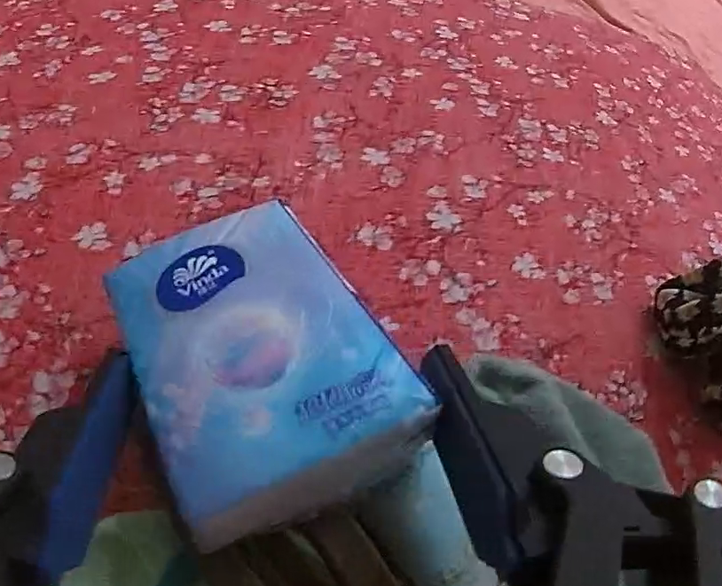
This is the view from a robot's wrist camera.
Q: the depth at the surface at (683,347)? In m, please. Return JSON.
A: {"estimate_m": 0.168}
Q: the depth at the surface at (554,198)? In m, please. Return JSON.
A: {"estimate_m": 0.209}
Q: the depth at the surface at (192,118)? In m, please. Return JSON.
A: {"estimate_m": 0.192}
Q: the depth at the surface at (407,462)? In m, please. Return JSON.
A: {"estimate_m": 0.114}
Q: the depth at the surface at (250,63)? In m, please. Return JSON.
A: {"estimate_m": 0.216}
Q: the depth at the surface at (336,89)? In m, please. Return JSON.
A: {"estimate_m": 0.217}
